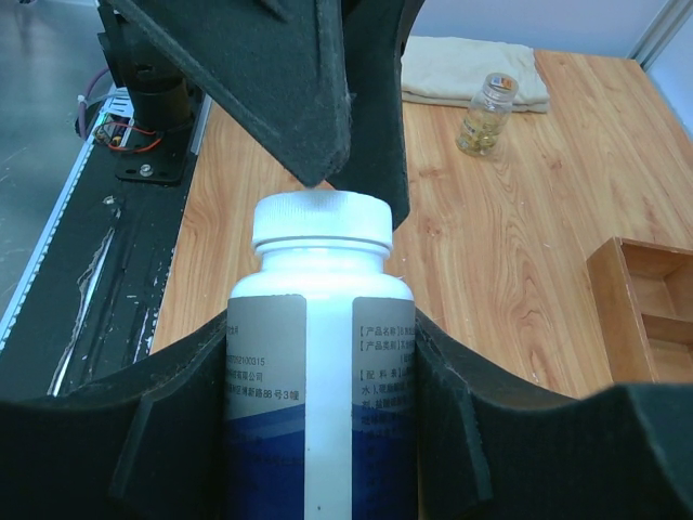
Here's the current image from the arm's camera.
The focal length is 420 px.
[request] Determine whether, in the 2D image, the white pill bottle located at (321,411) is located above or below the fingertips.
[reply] Below
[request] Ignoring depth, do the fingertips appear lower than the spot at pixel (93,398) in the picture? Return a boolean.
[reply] False
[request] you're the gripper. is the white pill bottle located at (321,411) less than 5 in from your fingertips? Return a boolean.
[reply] True
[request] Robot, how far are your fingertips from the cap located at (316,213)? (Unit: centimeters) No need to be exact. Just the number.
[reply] 6
